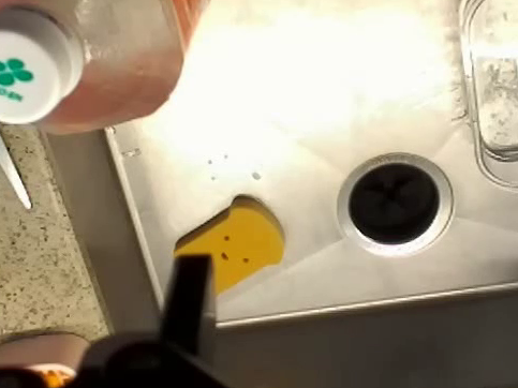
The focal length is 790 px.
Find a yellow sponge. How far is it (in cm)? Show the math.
Pixel: (239, 237)
Endpoints: (212, 218), (252, 272)
Apparent size = √((252 - 212)² + (272 - 218)²) = 67 px
True size ≈ 6.9 cm
Distance from the camera = focal length · true size / apparent size = 790 · 6.9 / 67 = 81.4 cm
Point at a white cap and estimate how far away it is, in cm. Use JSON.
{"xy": [25, 55], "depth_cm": 22.5}
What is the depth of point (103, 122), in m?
0.292
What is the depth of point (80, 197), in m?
0.621
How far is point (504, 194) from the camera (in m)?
0.762
